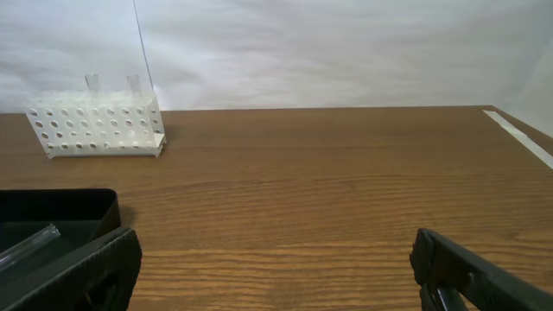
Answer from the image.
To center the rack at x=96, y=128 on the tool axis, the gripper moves 0.284 meters left and 0.092 meters down.
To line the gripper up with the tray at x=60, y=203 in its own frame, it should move 0.253 meters left and 0.127 meters down.
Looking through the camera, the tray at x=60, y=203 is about 0.326 meters away.
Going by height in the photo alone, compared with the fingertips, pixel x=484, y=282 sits lower.
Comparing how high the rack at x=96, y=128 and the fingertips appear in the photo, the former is higher.
